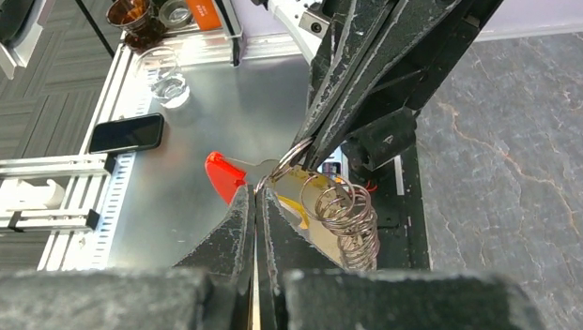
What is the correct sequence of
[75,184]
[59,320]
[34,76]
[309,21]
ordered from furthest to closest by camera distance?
[34,76]
[75,184]
[309,21]
[59,320]

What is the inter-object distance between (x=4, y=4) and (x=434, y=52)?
0.46 metres

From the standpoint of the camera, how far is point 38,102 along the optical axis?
203.4 centimetres

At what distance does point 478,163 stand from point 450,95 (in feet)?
0.43

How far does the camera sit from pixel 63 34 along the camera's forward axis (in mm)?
2292

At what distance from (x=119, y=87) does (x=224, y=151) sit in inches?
12.31

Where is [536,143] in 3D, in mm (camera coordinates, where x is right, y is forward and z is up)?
(358, 618, 32)

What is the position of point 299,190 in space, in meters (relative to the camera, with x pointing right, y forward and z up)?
(0.003, 0.165, -0.010)

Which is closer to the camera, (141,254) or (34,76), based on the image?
(141,254)

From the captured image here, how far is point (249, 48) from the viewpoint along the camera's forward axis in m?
0.81

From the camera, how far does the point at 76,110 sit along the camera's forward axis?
1945 mm

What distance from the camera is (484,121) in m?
0.65

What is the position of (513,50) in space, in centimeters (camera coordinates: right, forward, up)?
(37.6, 70.5, 19.7)

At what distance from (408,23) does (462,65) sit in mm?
623

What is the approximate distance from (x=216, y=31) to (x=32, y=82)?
1811mm

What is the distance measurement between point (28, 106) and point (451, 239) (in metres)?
2.22

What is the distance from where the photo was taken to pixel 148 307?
0.105 feet

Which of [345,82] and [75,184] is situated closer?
[345,82]

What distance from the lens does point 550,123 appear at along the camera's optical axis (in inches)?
24.77

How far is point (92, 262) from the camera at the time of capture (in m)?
0.64

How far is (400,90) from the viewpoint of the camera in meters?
0.20

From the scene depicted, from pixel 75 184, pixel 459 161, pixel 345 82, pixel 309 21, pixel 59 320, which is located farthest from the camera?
pixel 75 184

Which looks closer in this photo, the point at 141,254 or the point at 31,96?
the point at 141,254
